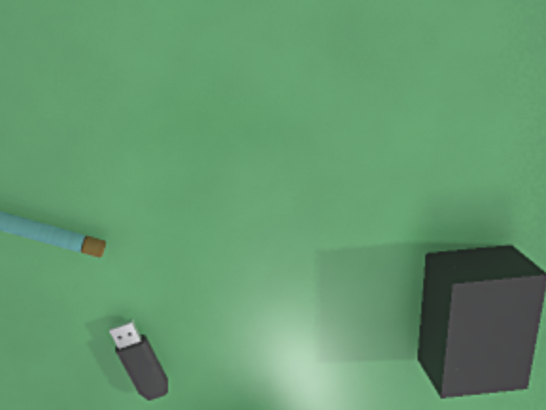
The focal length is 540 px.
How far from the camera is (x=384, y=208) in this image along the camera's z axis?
10.53 inches

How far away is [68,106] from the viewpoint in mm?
225

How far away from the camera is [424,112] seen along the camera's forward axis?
25.1 centimetres

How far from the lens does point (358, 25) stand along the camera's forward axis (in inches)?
9.09

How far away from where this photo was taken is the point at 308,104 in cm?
24.1

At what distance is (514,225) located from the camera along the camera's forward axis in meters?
0.282

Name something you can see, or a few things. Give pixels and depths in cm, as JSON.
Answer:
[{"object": "plug", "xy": [138, 359], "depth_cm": 27.0}, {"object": "block", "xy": [480, 320], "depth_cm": 26.4}]

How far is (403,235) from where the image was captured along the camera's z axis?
27.5cm

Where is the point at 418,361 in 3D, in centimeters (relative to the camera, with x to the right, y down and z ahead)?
(8.0, 8.7, 30.8)

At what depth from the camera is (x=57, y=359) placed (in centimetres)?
27.4

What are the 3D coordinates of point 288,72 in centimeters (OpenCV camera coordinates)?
(0.6, -5.8, 23.4)
